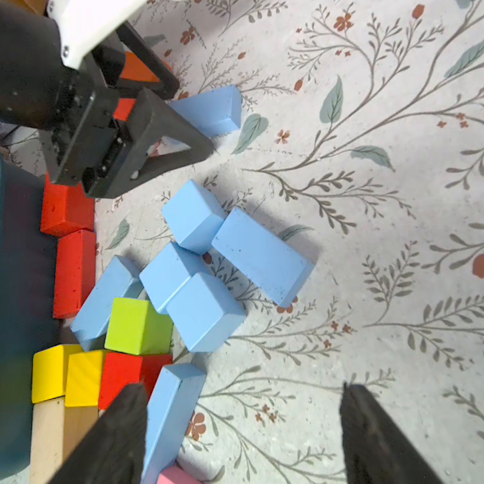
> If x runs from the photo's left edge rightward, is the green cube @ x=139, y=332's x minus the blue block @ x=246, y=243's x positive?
No.
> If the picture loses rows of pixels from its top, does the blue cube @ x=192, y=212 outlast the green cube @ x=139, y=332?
No.
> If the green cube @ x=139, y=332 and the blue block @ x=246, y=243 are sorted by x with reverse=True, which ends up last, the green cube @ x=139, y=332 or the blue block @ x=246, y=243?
The green cube.
